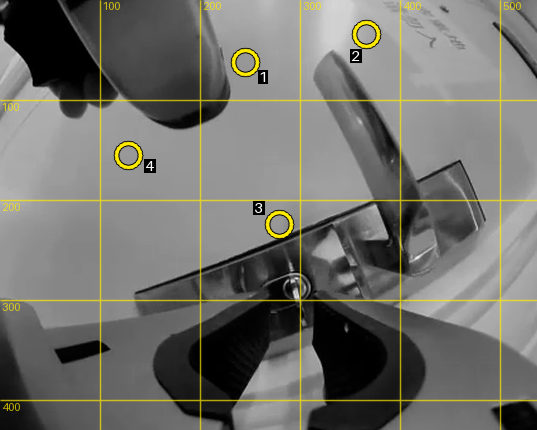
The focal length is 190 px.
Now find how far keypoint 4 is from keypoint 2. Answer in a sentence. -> Keypoint 4 lies at a distance from keypoint 2 of about 32.6 centimetres.
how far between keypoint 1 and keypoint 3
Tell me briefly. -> Straight-line distance, keypoint 1 to keypoint 3: 18.5 centimetres.
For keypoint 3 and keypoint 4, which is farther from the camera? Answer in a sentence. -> From the camera's viewpoint, the farther of keypoint 3 and keypoint 4 is keypoint 4.
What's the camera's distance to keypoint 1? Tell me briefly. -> Keypoint 1 is at a depth of 17.6 centimetres.
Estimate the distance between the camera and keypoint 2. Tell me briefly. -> The photo places keypoint 2 at a depth of 16.7 centimetres.
